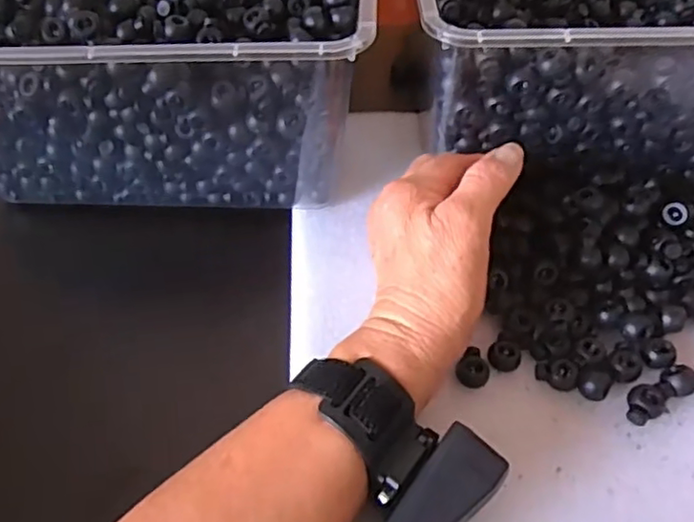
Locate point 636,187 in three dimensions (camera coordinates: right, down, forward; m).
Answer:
(0.184, -0.048, 0.409)

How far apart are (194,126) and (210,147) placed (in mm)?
19

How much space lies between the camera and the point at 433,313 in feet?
0.99

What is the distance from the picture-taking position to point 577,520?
1.044 feet

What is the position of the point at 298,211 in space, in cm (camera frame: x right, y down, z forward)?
(-3.5, -3.5, 43.1)

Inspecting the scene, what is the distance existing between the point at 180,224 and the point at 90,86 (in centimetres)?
26.6

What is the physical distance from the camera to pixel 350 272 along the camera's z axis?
40.1cm

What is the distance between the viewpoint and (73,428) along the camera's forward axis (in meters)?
0.52

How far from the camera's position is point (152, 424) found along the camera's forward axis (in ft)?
1.92

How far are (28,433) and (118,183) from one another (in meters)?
0.22

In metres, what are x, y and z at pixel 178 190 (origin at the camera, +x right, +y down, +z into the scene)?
(-0.119, -0.049, 0.419)

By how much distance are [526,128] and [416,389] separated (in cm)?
18.9

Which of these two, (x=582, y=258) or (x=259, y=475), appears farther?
(x=582, y=258)

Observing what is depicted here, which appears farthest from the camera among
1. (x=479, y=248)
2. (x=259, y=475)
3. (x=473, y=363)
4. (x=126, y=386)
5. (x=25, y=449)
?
(x=126, y=386)

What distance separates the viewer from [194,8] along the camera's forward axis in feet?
1.21

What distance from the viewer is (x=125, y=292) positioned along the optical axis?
1.844ft

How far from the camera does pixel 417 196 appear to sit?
323 mm

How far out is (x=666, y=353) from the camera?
365 mm

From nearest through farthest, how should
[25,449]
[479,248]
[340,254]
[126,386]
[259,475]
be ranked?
[259,475]
[479,248]
[340,254]
[25,449]
[126,386]

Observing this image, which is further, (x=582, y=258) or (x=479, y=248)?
(x=582, y=258)

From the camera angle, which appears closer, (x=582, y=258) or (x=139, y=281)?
(x=582, y=258)

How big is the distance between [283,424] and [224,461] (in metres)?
0.03

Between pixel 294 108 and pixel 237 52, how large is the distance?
6.3cm
